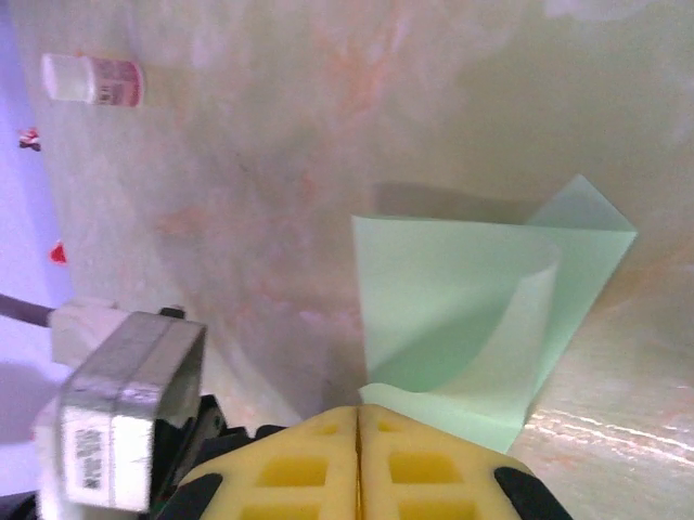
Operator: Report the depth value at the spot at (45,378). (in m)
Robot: 0.623 meters.
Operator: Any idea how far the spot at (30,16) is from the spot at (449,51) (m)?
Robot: 0.556 meters.
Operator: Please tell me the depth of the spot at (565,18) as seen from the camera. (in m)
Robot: 0.098 meters.
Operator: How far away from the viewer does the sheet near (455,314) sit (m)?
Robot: 0.131 meters.
